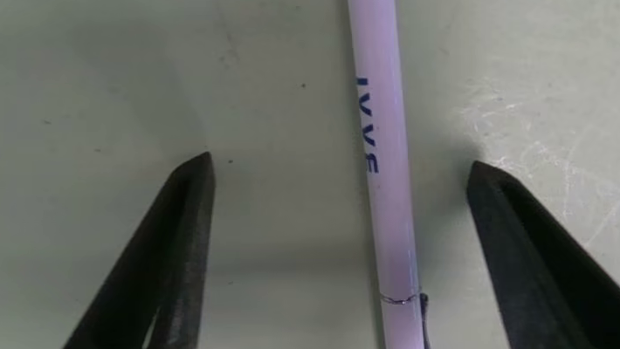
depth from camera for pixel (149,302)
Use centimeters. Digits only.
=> 8.0
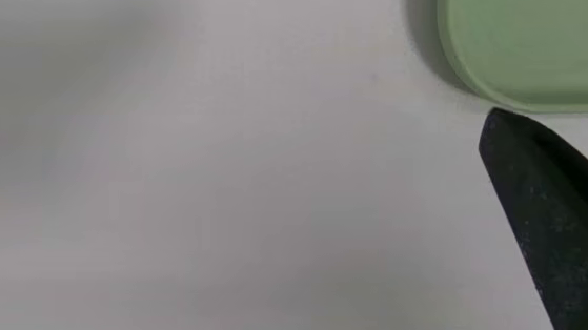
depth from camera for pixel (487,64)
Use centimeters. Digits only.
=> 24.9
